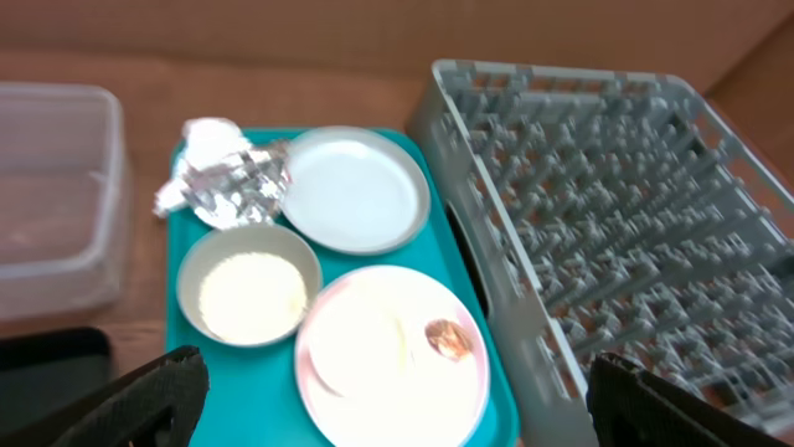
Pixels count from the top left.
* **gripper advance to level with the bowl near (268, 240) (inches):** 11.0
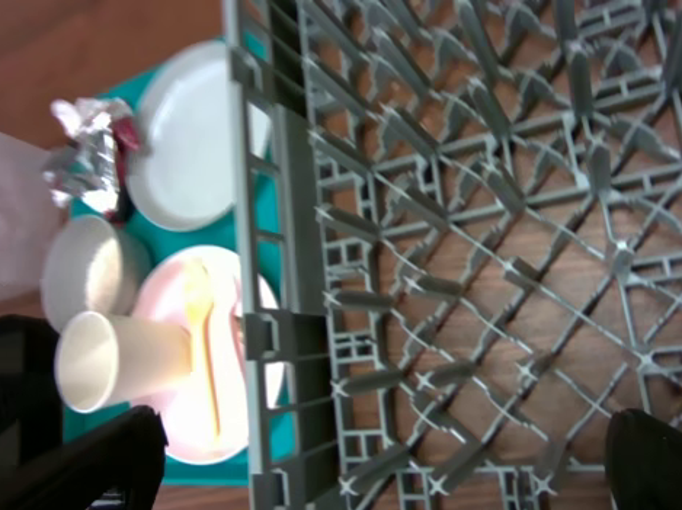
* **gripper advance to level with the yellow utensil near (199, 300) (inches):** 11.9
